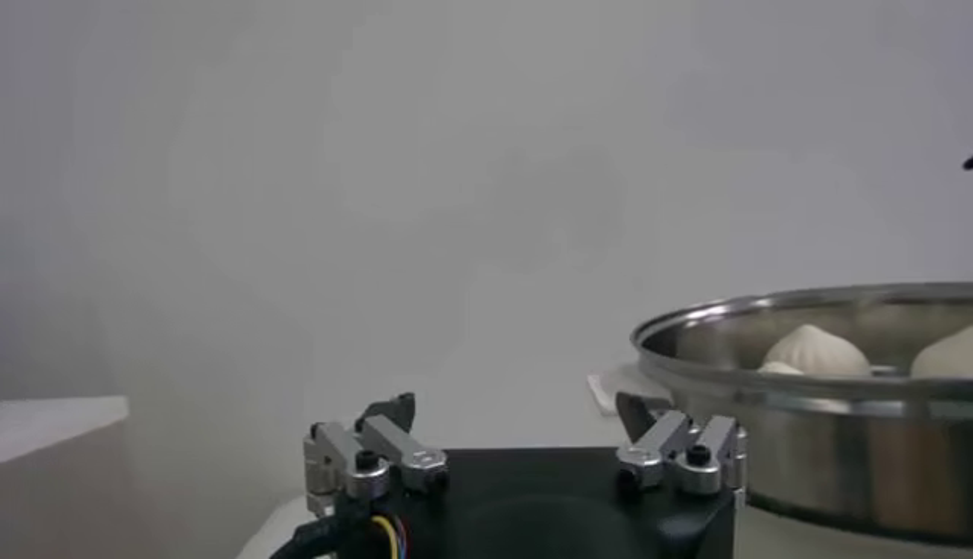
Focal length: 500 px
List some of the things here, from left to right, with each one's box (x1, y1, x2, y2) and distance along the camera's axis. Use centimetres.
1. metal steamer pot: [632, 283, 973, 547]; 21.1 cm
2. white steamed bun: [765, 325, 871, 377]; 39.0 cm

